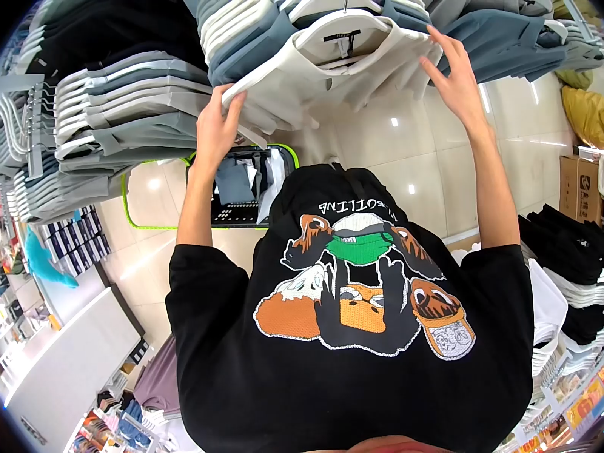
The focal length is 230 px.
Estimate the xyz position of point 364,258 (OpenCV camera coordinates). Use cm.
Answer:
(7.8, 4.0, 28.3)

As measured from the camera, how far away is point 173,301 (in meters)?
0.31

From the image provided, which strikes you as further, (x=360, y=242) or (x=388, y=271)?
(x=360, y=242)

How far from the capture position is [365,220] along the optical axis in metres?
0.34

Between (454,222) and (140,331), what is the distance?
312.7 cm

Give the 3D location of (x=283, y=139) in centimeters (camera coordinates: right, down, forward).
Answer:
(-11.0, -50.1, 127.3)

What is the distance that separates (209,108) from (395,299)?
36.8cm

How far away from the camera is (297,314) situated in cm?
23.9

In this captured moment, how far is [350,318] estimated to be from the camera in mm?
201

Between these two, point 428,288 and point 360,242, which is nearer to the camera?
point 428,288

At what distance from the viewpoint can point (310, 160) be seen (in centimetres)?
132.0

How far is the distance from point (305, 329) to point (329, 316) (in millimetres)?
27

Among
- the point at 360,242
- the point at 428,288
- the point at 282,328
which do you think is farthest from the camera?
the point at 360,242

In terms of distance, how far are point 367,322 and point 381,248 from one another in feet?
0.37

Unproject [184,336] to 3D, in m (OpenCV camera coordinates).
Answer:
(-0.164, 0.150, 0.264)

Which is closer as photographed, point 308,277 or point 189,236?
point 308,277

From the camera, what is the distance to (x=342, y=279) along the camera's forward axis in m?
0.25

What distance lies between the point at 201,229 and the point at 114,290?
2.42 metres

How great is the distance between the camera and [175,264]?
0.37 meters

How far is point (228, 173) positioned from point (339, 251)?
0.97 metres

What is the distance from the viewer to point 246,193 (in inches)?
44.85

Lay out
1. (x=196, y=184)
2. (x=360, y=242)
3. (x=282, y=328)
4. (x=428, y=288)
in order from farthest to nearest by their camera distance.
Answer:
1. (x=196, y=184)
2. (x=360, y=242)
3. (x=428, y=288)
4. (x=282, y=328)

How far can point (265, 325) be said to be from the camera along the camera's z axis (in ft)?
0.77
